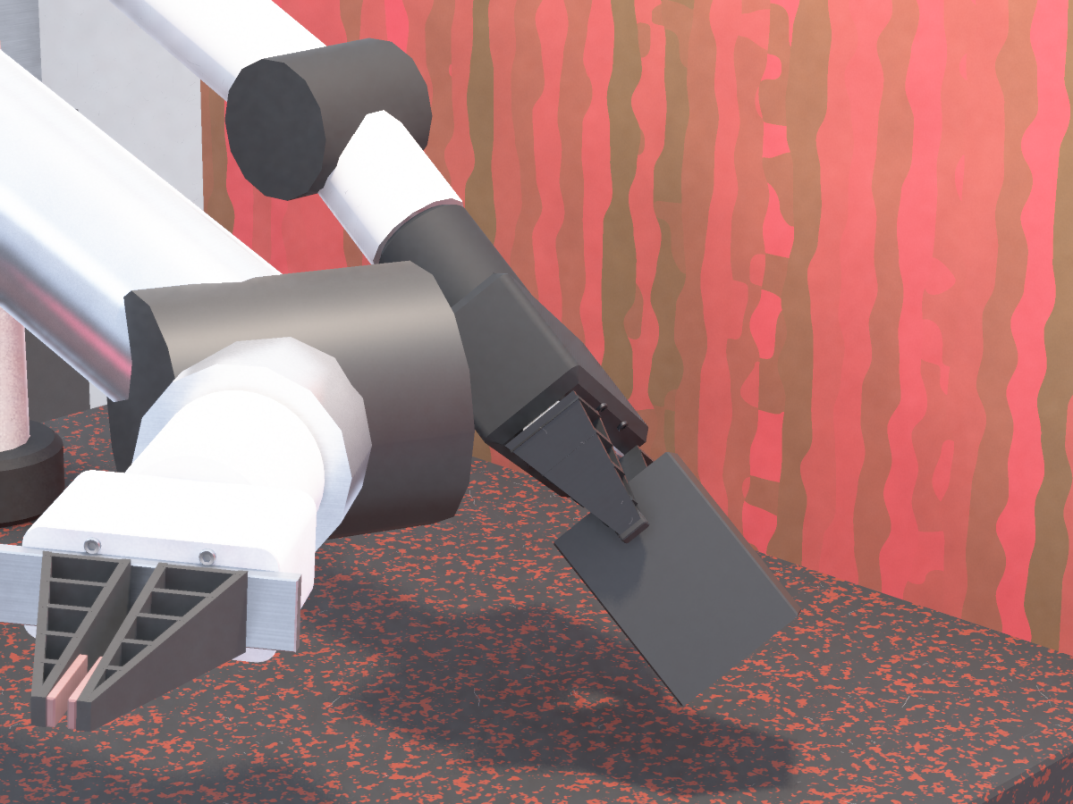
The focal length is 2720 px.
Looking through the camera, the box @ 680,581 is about 1058 millimeters away.
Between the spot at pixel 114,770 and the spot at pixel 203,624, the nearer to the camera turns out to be the spot at pixel 203,624.
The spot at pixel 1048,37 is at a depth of 1147 millimeters.
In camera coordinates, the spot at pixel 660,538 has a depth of 1059 millimeters.
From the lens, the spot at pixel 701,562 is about 1057 millimeters away.
